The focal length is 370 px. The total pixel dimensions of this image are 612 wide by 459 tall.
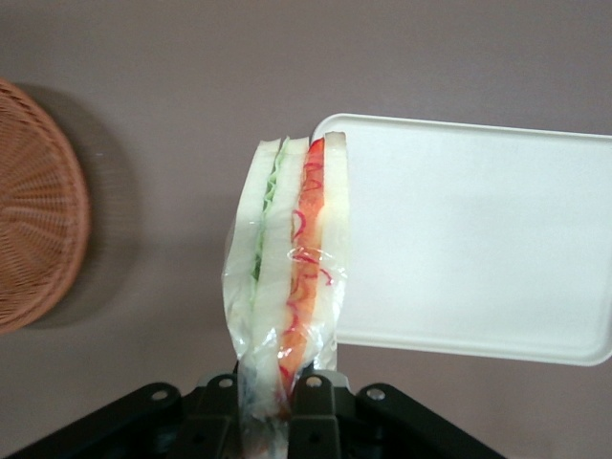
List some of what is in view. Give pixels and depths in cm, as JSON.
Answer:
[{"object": "sandwich", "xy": [287, 277], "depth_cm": 14.5}]

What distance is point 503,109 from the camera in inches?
16.08

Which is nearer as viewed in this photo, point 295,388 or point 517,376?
point 295,388

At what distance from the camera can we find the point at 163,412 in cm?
10.3

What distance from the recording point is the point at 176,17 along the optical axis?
16.27 inches

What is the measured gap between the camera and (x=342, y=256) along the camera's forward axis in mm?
156

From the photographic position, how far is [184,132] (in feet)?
1.41

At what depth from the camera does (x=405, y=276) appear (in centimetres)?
43.7

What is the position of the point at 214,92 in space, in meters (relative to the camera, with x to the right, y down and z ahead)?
(-0.107, -0.162, 0.422)

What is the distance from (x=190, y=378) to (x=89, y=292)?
0.17 m

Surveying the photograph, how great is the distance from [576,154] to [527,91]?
0.09 m

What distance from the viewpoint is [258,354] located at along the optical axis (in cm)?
13.3

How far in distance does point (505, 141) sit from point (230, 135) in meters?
0.31

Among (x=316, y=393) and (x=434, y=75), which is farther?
(x=434, y=75)

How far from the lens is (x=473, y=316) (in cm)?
44.1

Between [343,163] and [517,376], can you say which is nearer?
[343,163]

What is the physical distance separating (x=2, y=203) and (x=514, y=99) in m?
0.60

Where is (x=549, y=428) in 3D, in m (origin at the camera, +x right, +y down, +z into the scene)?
(0.298, 0.240, 0.456)
